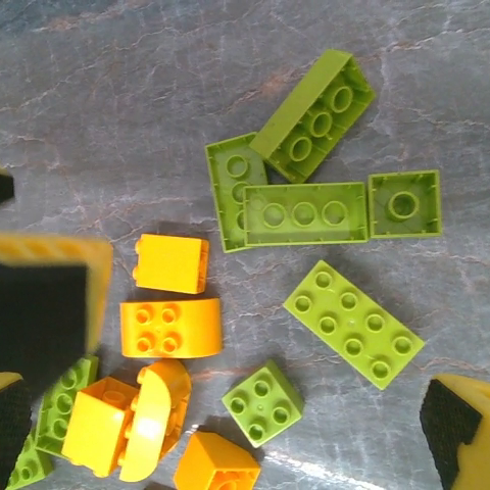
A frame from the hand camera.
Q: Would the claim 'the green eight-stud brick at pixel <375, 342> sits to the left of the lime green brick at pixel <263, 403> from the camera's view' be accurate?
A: no
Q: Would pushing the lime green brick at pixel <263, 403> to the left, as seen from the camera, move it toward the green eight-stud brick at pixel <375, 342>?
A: no
